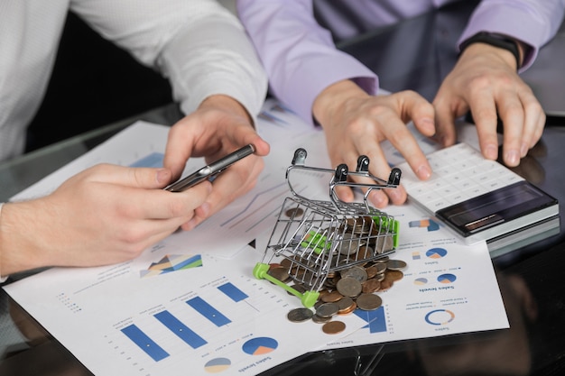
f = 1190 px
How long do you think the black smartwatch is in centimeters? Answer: 7 cm.
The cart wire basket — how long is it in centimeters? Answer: 17 cm.
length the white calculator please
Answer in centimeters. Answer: 17 cm.
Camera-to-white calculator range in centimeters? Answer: 125 cm.
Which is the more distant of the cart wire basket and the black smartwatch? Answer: The black smartwatch.
